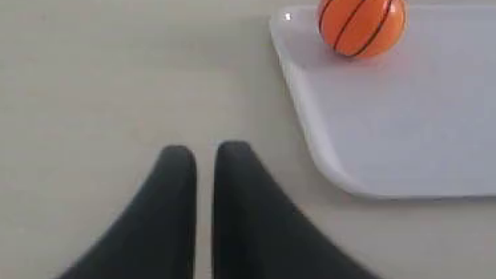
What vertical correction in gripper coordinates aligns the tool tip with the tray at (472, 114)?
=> The up/down move of the end effector in its own frame that lines it up with the tray at (472, 114) is 11.7 cm down.
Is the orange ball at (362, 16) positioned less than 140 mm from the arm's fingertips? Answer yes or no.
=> no
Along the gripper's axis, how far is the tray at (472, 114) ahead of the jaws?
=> Around 27.9 cm forward.
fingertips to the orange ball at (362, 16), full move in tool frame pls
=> Shift 10.2 cm right, 6.1 cm down and 31.1 cm forward.
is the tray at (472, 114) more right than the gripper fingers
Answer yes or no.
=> yes
